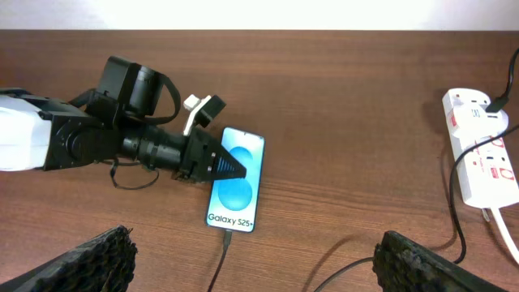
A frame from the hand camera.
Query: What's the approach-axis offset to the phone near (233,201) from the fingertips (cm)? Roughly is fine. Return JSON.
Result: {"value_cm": 26}
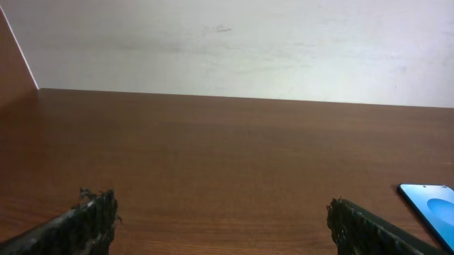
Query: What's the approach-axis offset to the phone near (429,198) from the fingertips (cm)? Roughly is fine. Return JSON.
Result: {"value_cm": 17}
